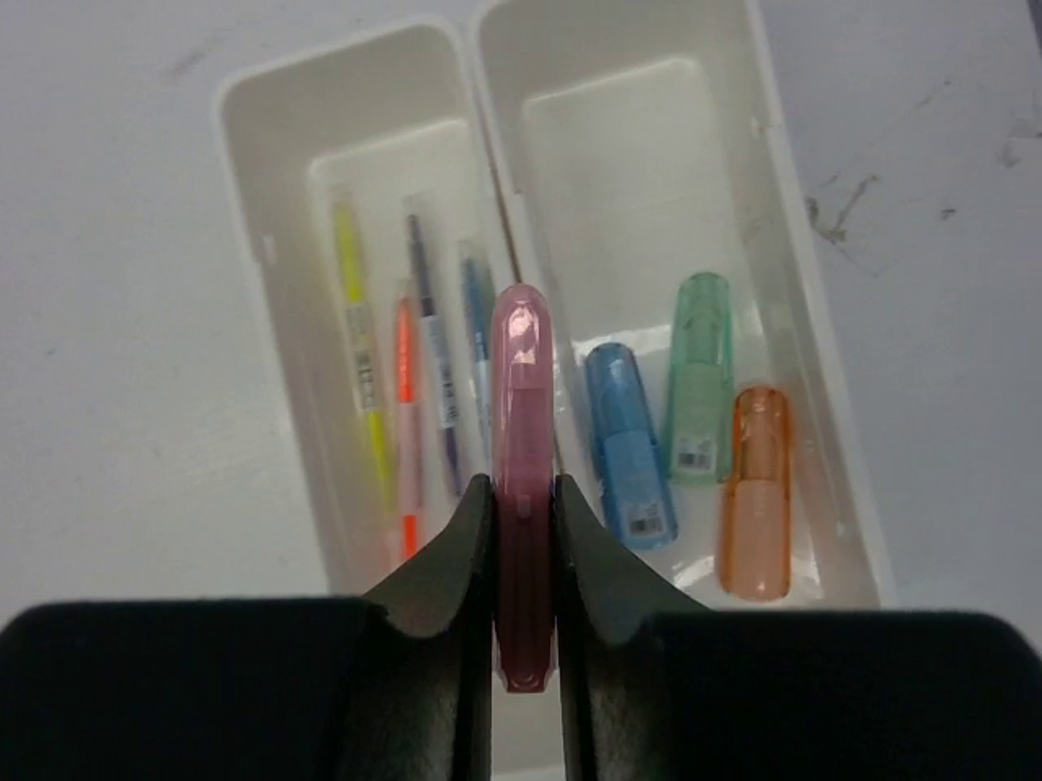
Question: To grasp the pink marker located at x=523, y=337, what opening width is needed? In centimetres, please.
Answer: around 1.1 cm

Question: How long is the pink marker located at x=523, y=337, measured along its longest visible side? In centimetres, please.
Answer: around 8.1 cm

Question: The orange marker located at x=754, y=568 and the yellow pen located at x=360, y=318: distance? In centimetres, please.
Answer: around 19.8 cm

